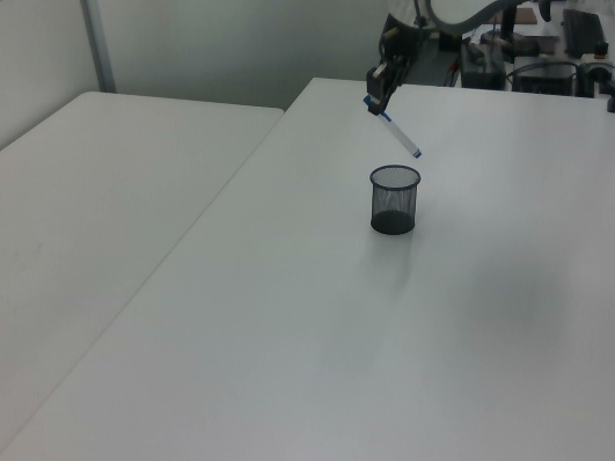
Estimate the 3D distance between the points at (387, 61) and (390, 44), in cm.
3.1
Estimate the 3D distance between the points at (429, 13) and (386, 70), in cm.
17.7
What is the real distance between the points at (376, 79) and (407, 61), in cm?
7.4
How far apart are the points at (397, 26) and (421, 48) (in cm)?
5.4
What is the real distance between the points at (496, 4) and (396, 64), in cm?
25.7
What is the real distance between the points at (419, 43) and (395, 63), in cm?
5.2
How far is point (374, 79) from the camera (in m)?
1.16
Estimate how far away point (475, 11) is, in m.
0.95
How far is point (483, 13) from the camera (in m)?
0.95
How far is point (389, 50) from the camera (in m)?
1.15
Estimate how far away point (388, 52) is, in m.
1.15
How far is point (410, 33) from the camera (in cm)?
111.9
